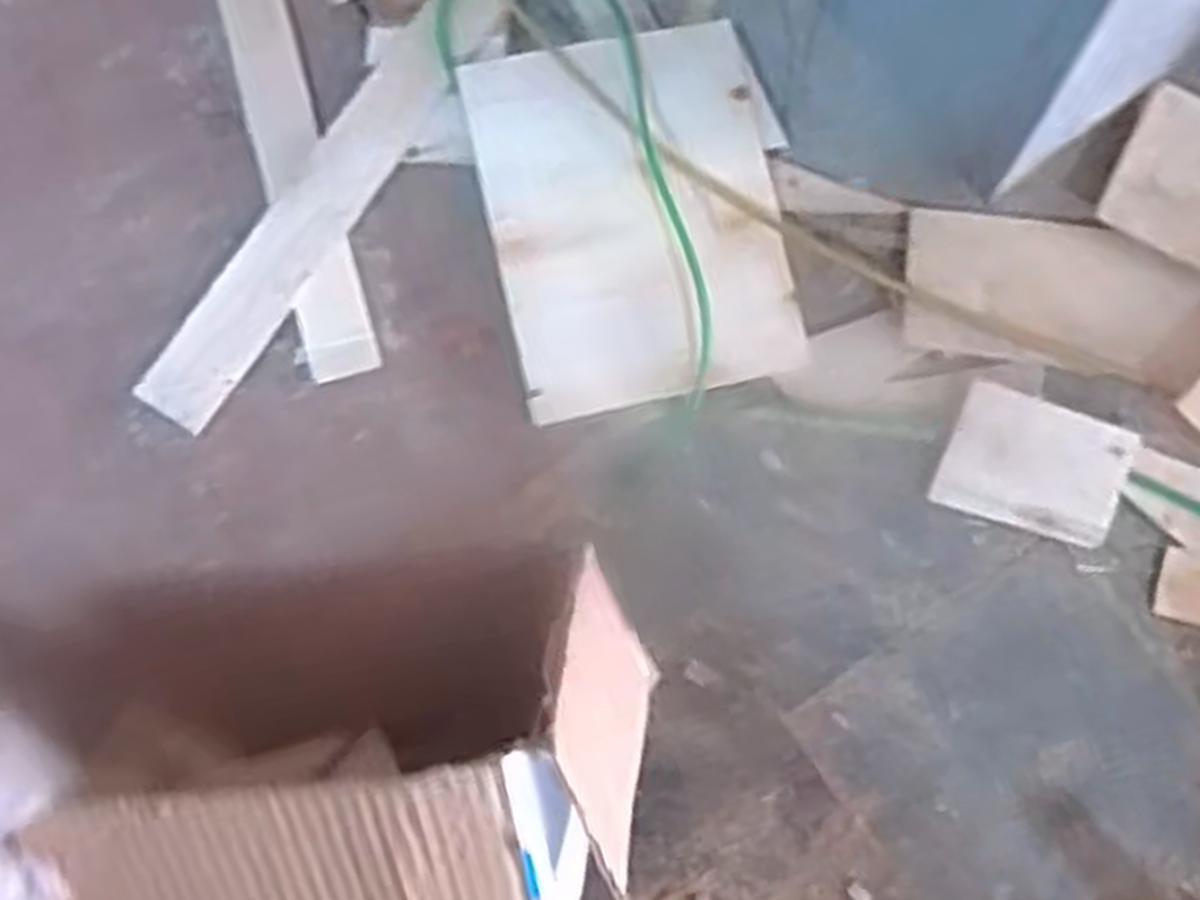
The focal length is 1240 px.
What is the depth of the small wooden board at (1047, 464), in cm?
112.0
